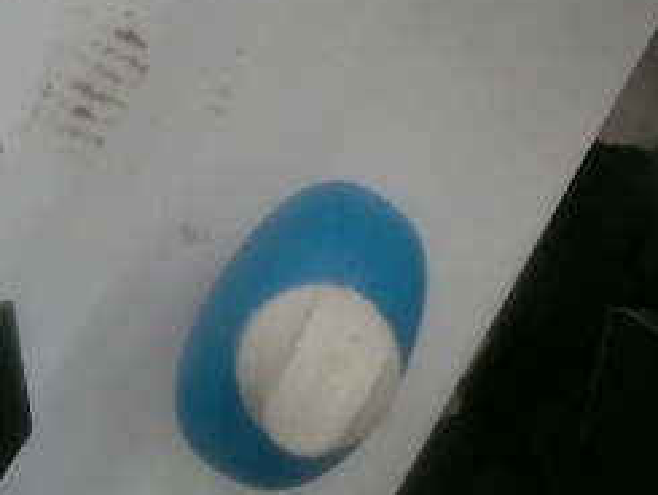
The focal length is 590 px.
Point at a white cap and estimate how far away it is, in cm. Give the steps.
Position in the image: (315, 356)
Edges: (259, 310), (373, 424)
Apparent size = √((373 - 259)² + (424 - 310)²) = 161 px
Real size ≈ 3.1 cm
Distance from the camera = focal length × real size / apparent size = 590 × 3.1 / 161 = 11.4 cm
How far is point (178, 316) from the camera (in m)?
0.298
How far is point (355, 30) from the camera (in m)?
0.305
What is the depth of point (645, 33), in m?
0.320
